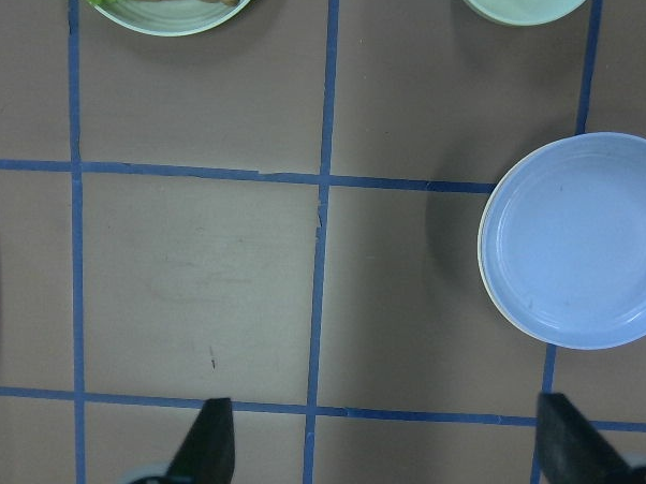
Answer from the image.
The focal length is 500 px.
Am I, at my fingertips, closer than 82 centimeters to the blue plate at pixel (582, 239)? yes
